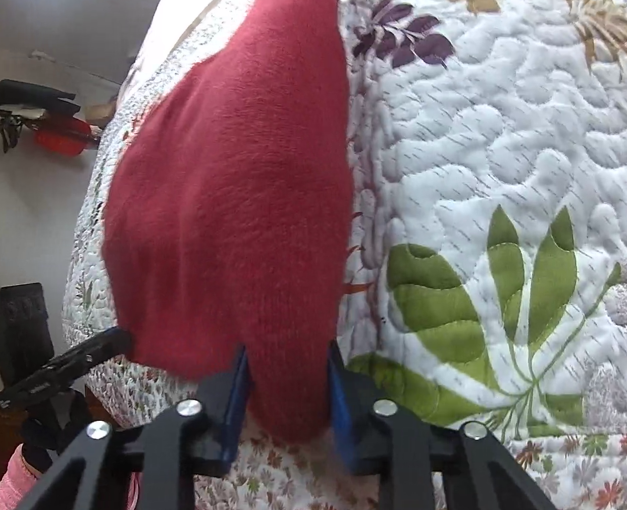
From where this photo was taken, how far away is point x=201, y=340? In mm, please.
162
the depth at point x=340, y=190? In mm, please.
120
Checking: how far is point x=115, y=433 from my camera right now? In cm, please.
6.1
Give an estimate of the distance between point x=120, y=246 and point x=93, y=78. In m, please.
2.901
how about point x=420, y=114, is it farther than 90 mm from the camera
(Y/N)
Y
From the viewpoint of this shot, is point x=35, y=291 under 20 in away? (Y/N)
Y
